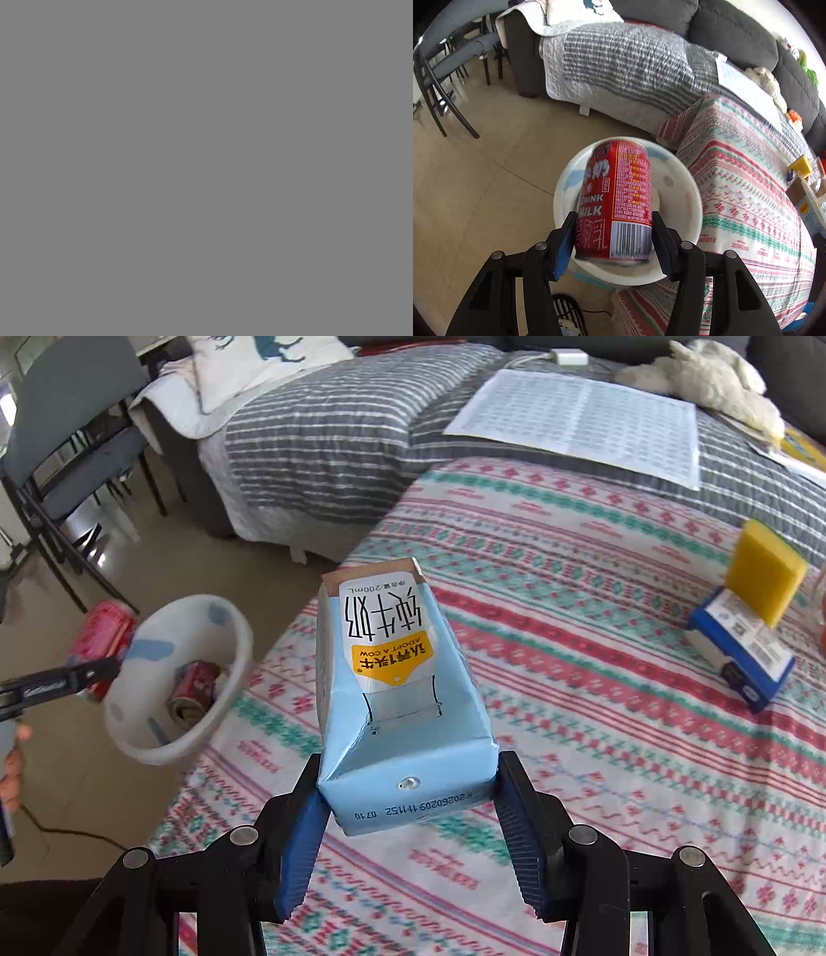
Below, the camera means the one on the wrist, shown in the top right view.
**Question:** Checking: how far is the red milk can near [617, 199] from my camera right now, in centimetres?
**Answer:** 8.4 cm

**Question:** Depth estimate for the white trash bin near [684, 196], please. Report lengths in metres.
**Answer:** 0.215 m

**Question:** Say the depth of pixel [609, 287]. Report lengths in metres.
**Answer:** 0.277 m

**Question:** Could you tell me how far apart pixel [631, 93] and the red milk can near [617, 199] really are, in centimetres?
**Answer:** 47.4 cm

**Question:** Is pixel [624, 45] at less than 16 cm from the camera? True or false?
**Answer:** false

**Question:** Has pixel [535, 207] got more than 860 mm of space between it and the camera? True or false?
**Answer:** false

